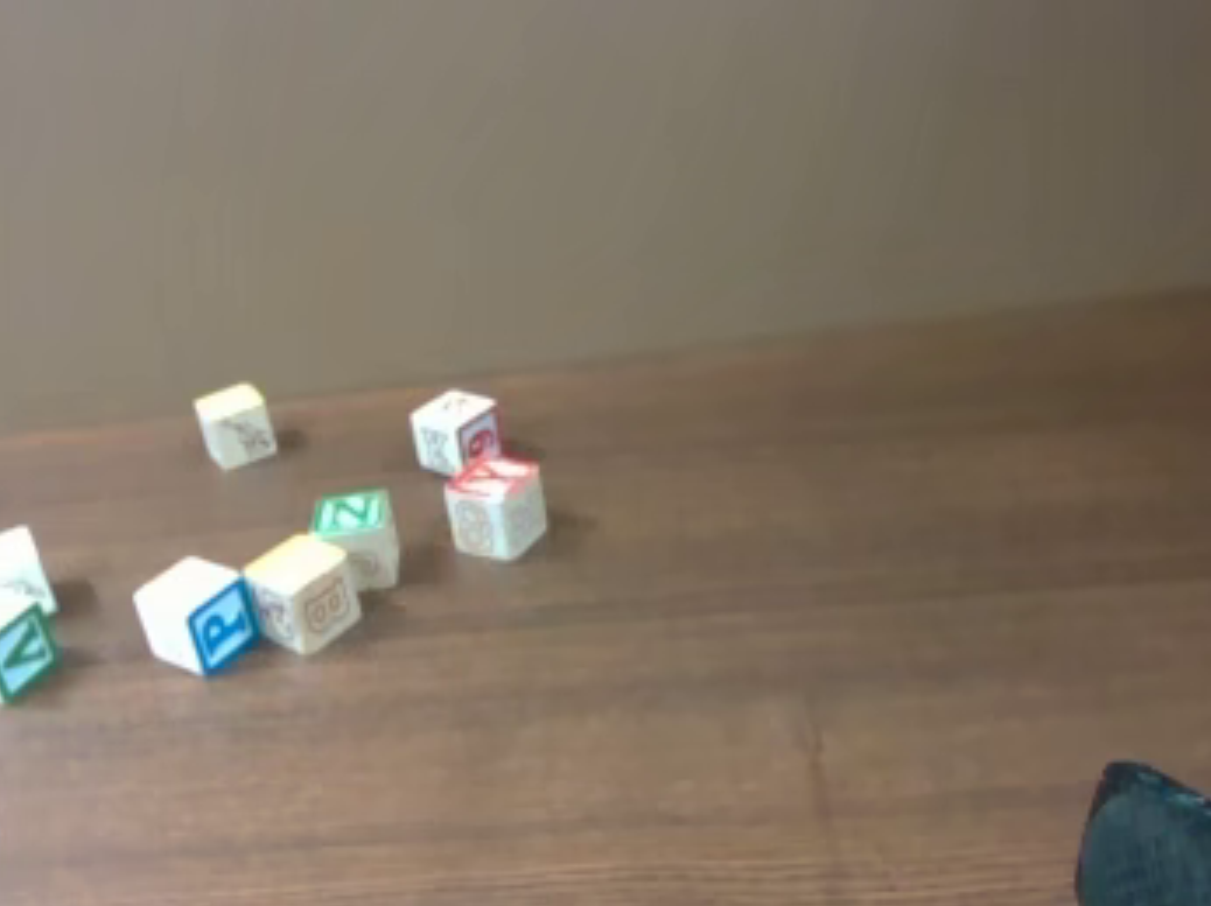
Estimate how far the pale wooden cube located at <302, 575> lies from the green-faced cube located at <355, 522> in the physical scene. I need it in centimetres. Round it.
4 cm
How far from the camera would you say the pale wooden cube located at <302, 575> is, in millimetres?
427 mm
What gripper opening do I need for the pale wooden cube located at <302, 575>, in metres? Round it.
0.04 m
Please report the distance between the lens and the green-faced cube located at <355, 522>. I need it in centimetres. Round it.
45 cm
